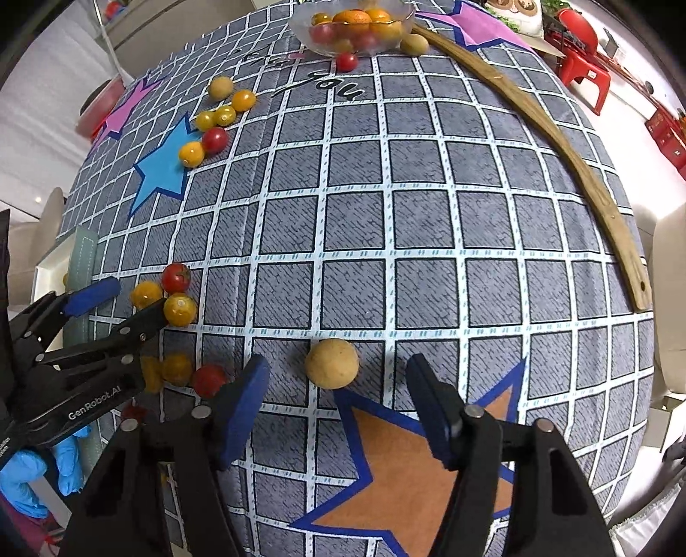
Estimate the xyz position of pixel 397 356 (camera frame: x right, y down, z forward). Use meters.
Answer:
(0.031, 0.033, 0.131)

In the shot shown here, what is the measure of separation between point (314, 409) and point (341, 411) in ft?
0.049

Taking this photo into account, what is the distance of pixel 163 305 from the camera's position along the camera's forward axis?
0.144 meters

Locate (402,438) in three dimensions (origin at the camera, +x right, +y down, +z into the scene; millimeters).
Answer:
(35, 77, 121)

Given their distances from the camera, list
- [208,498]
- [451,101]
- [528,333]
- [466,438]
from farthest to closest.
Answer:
[451,101]
[528,333]
[466,438]
[208,498]

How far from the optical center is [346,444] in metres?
0.125

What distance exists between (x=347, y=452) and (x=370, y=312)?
0.078 m

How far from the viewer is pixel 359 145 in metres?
0.157

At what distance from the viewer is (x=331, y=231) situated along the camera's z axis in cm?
14.9

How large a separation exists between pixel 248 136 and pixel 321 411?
0.207 metres

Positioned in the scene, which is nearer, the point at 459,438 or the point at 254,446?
the point at 459,438

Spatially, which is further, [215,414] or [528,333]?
[528,333]

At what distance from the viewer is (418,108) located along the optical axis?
0.156m

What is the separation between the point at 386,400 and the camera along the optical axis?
12.7 centimetres

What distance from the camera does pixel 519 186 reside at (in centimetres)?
13.2

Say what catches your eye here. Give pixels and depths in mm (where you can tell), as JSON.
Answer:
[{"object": "tan fruit", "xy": [331, 363], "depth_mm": 116}, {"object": "curved wooden stick", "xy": [570, 163]}]

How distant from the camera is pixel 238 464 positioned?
133 millimetres

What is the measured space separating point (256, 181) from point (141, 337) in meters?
0.128
